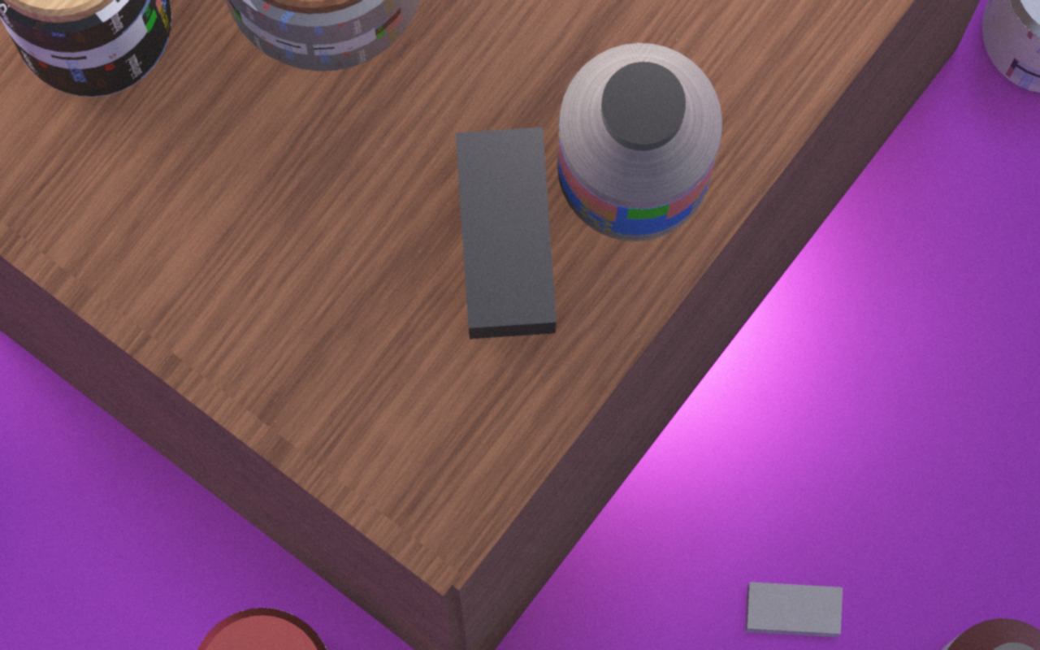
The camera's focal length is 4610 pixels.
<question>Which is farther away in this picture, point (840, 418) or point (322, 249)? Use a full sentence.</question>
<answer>Looking at point (840, 418) and point (322, 249), the one further back is point (840, 418).</answer>
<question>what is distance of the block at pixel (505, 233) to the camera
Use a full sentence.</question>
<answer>The range from the camera to the block at pixel (505, 233) is 173 cm.</answer>
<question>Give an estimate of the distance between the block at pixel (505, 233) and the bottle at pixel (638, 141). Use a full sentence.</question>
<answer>The 3D distance between the block at pixel (505, 233) and the bottle at pixel (638, 141) comes to 11 cm.</answer>
